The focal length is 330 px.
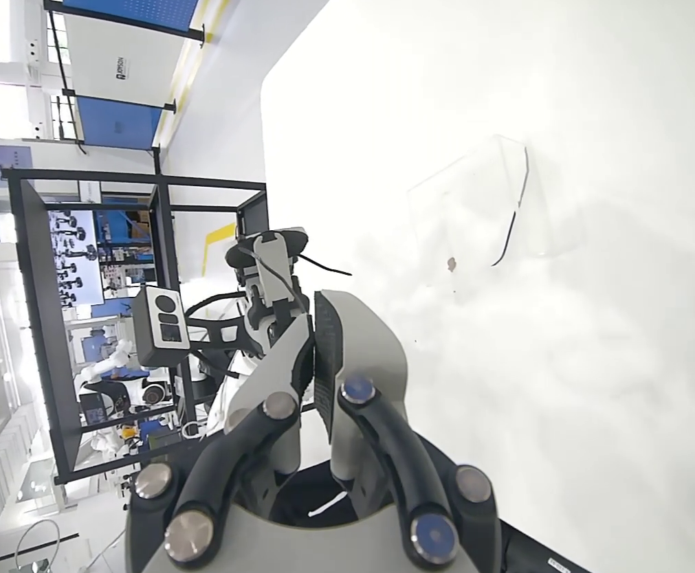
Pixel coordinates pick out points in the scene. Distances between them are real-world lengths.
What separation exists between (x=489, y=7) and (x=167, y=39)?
3.388 m

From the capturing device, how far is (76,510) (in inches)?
124.05

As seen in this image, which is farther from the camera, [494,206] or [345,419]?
[494,206]

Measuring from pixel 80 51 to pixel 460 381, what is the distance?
3.820 m

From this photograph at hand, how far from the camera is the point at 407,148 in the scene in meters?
0.366

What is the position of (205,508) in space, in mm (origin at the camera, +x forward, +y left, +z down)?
(58, 27, 42)

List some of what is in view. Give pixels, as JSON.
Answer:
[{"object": "curved black strand", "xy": [515, 211]}]

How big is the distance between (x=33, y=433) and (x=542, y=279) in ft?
19.540

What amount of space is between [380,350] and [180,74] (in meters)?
3.939

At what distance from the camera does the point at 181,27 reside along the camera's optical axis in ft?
7.685

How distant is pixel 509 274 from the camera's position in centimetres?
28.9

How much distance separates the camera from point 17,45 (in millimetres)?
3386

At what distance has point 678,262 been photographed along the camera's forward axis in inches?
7.86

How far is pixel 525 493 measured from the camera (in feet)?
0.950

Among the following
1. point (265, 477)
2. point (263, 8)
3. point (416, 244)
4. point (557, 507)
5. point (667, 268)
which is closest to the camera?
point (265, 477)

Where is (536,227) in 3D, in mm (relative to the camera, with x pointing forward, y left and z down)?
(268, -148, -46)

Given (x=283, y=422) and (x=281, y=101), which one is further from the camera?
(x=281, y=101)

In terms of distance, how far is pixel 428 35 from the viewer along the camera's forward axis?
32.6cm
